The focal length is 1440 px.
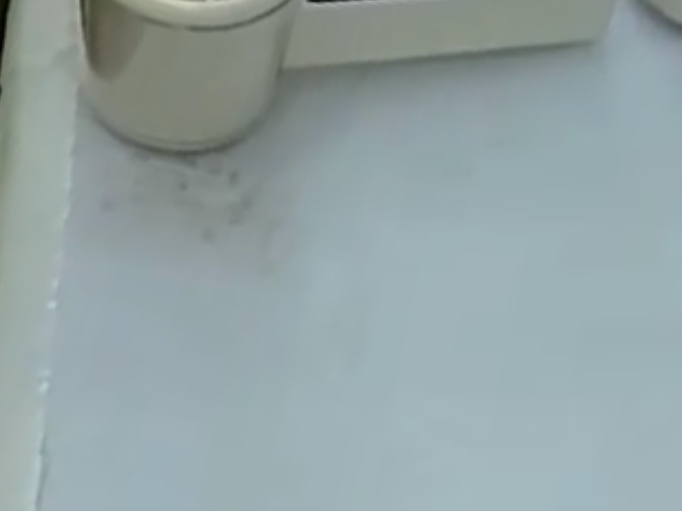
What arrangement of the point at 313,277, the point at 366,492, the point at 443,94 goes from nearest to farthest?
the point at 366,492 < the point at 313,277 < the point at 443,94

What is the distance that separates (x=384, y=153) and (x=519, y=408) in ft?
0.272

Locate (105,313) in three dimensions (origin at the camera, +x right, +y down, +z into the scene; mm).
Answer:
(-58, 14, 351)

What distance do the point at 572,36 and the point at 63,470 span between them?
19.4 centimetres

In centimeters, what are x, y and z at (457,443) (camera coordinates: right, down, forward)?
(2.7, 4.4, 33.9)

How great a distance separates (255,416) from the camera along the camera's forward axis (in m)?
0.337

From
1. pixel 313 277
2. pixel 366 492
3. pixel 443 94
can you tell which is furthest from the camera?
pixel 443 94

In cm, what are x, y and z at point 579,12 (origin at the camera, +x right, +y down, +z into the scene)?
(6.7, -6.9, 41.1)

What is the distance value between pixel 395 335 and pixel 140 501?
2.89 inches

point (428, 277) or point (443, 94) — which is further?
point (443, 94)

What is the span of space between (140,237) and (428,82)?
0.096 meters

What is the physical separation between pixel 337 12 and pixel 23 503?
0.151m

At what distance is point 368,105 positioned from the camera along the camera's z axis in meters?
0.400

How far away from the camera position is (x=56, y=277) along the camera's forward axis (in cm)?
36.2

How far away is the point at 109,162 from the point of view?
15.26 inches

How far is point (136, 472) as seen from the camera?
32.8cm

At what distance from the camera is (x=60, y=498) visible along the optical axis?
1.062 feet

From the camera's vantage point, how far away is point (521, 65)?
419 millimetres

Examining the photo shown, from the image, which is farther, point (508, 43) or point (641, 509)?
point (508, 43)

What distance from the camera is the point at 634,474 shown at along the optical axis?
0.346 m

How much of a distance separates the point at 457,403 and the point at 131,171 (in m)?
0.110

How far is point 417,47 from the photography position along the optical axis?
1.321 ft
